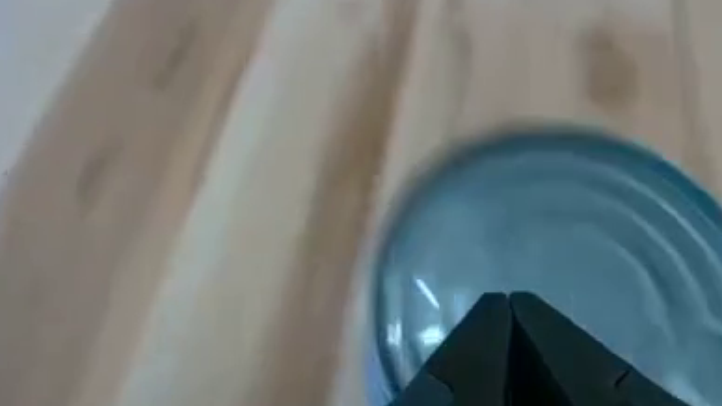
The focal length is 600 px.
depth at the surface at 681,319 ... 11.5 cm
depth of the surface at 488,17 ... 19.7 cm
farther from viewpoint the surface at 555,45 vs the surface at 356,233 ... The surface at 555,45
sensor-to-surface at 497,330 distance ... 8.5 cm
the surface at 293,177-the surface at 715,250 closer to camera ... The surface at 715,250
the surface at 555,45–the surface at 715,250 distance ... 9.7 cm
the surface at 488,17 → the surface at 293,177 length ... 8.8 cm
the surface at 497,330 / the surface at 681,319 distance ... 5.5 cm
